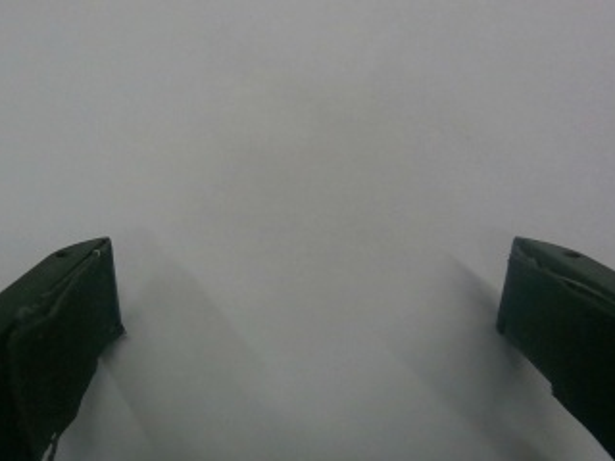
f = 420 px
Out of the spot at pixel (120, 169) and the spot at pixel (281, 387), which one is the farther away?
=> spot at pixel (120, 169)
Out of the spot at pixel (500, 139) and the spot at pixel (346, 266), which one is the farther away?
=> spot at pixel (500, 139)
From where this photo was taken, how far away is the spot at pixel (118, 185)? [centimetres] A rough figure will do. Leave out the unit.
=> 13
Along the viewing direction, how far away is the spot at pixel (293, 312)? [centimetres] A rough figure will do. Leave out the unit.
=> 12
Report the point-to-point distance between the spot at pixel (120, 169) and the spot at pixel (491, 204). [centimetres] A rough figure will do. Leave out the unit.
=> 12
